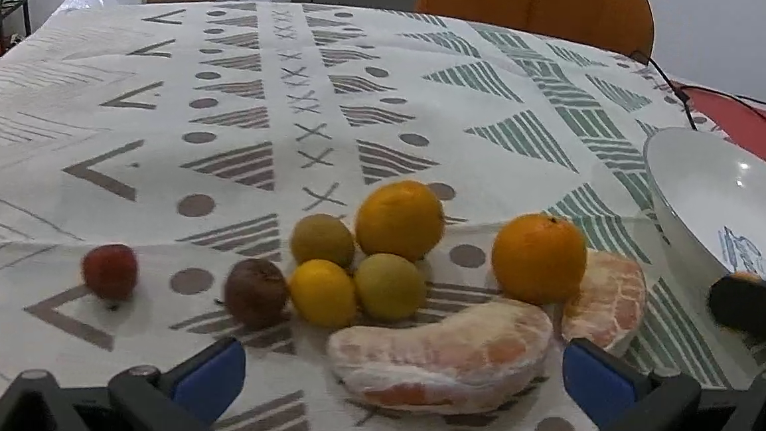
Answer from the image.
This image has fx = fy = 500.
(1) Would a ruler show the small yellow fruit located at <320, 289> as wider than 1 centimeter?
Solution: yes
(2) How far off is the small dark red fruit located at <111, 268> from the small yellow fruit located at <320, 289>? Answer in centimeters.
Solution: 8.2 centimeters
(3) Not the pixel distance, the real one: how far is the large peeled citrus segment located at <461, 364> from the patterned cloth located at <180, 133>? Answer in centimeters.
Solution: 19.7 centimeters
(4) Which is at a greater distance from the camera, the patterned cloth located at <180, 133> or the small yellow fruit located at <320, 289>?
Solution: the patterned cloth
